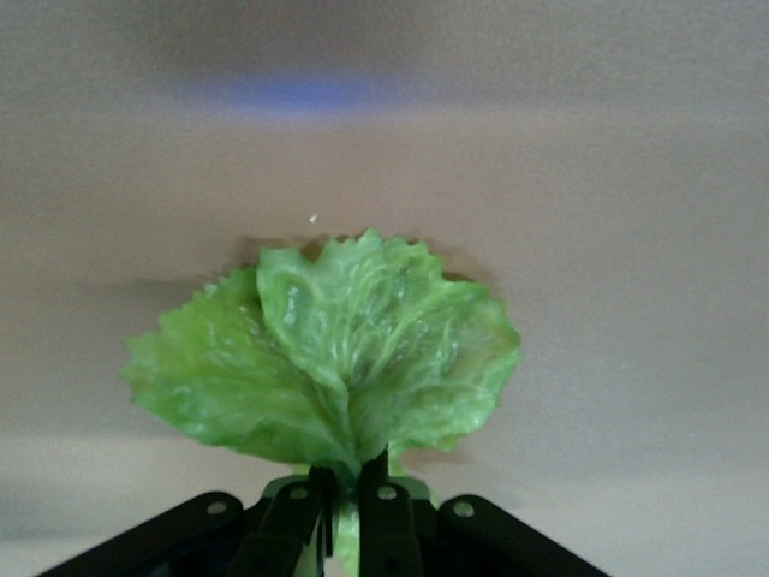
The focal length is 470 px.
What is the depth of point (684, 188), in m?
0.111
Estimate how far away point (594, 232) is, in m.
0.118
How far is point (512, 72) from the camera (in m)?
0.092
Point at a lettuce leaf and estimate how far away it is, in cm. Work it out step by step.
Pixel: (338, 357)
Edge pixels: (166, 421), (492, 298)
Size in the image = √((492 − 166)² + (421 − 298)²) = 348 px
Actual size ≈ 9.4 cm
Distance = focal length × actual size ÷ size in the image = 470 × 9.4 ÷ 348 = 12.7 cm
